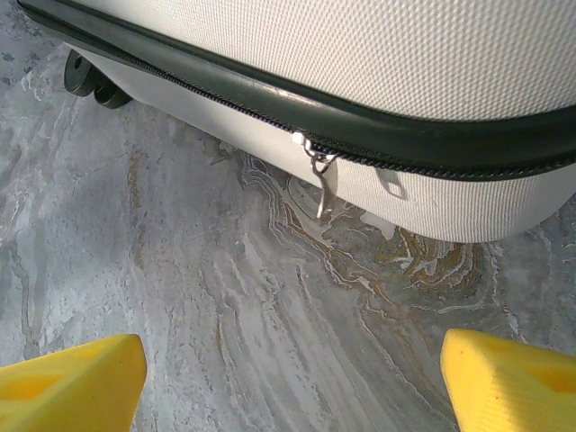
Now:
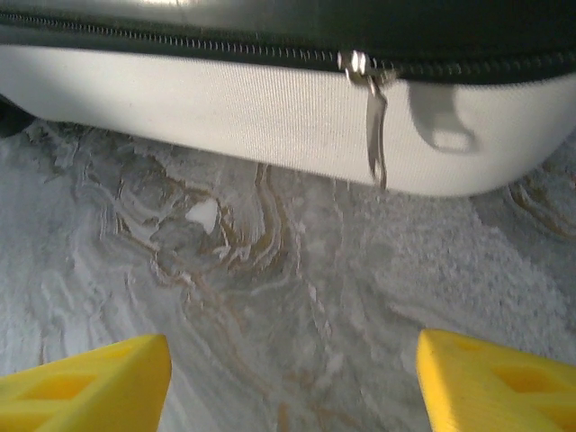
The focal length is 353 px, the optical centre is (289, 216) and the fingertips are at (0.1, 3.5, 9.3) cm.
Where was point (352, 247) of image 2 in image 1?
[563, 282]
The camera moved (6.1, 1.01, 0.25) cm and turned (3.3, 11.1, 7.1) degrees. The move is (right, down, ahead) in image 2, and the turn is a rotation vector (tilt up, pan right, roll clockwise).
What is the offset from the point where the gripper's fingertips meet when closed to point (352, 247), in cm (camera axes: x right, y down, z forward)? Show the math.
Match in image 1: (563, 282)
Lens distortion: small
Corrected for the turn = (563, 282) rotated by (-3.3, -11.1, -7.1) degrees = (475, 267)
Parallax in x = 475 - 352 = 123 px
Pixels from centre = 475 - 289 = 186 px
Depth = (focal length * move right - pixels from centre * move ahead) / parallax = (353 * 6.1 - 186 * 0.25) / 123 = (2153.3 - 46.5) / 123 = 2106.8 / 123 = 17.1 cm
Right of the camera = (x - centre x) * depth / focal length = (352 - 289) * 17.1 / 353 = 3.1 cm
Down from the camera = (y - centre y) * depth / focal length = (247 - 216) * 17.1 / 353 = 1.5 cm
Offset = (right, down, depth) - fingertips = (3.1, 1.5, 17.1) - (0.1, 3.5, 9.3) = (3.0, -2.0, 7.8) cm
Between the fingers? no
